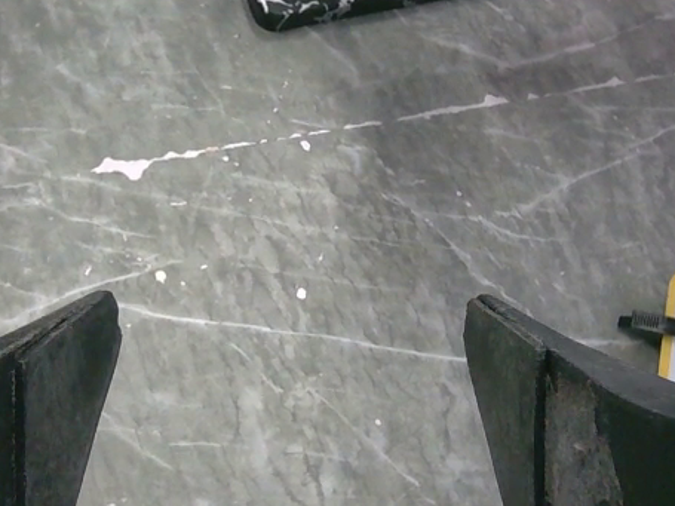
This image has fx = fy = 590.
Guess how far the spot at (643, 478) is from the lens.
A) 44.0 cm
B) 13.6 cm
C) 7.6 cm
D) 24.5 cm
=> C
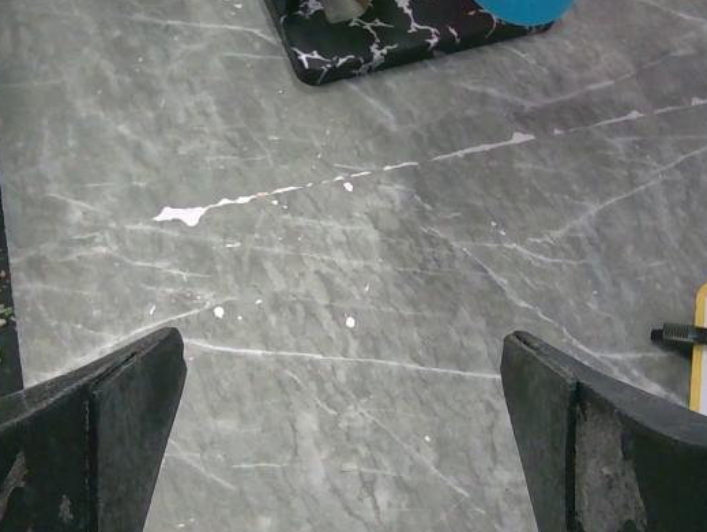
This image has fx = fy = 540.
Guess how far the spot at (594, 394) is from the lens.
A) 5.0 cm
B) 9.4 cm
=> B
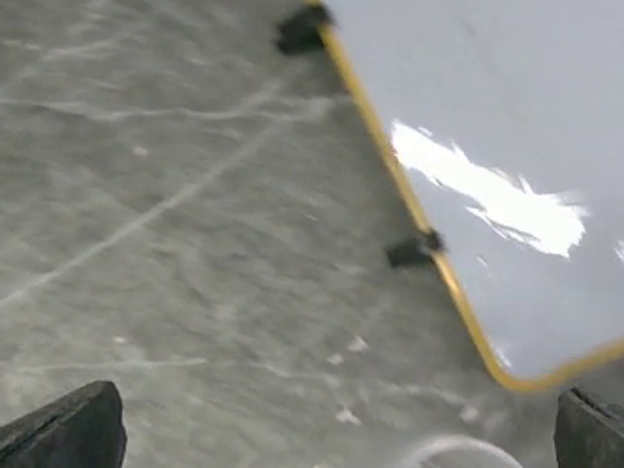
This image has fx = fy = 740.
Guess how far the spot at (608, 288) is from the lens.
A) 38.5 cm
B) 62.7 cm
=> A
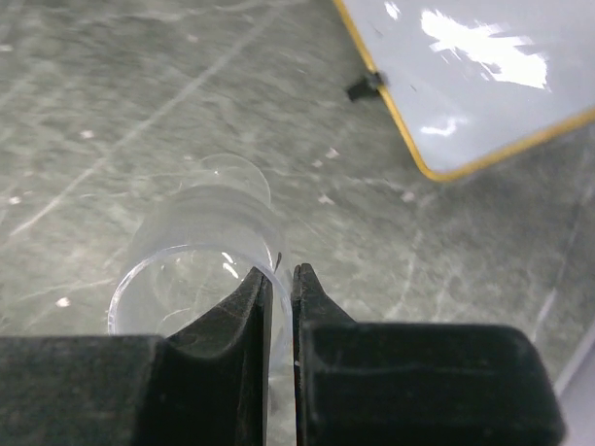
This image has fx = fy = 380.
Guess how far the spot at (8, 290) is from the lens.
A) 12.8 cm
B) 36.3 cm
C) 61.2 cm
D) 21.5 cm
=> B
